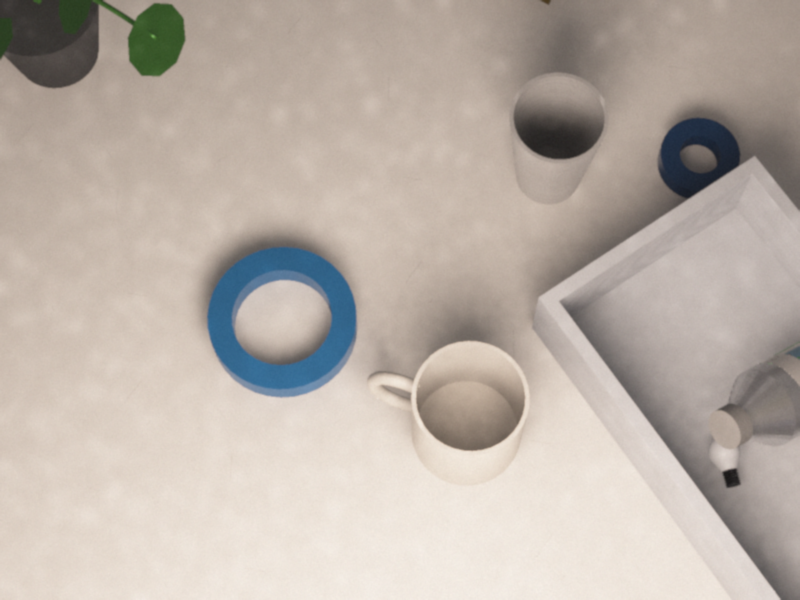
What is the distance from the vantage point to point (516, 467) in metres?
1.334

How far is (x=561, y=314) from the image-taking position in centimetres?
129.3

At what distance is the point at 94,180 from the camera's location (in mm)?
1409

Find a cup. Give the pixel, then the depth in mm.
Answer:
[557, 133], 1391 mm

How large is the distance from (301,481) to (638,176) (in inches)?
14.25

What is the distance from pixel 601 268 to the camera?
130.4 centimetres

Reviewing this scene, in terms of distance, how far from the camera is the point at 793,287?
1.374m

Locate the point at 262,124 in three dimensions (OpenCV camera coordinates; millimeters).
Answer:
(-111, -141, 1423)

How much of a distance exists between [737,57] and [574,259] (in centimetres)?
22.3

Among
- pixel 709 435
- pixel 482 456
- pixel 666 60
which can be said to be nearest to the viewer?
pixel 482 456

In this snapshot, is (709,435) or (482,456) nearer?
(482,456)

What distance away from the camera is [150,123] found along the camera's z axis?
1.424 metres

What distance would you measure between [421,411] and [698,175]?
0.288 metres

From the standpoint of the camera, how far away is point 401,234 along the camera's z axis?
139.3cm

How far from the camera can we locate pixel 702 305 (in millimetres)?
1370

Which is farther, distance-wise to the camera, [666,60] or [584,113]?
[666,60]

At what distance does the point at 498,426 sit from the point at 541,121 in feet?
0.786

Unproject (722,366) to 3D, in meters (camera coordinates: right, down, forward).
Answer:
(0.247, 0.051, 1.355)
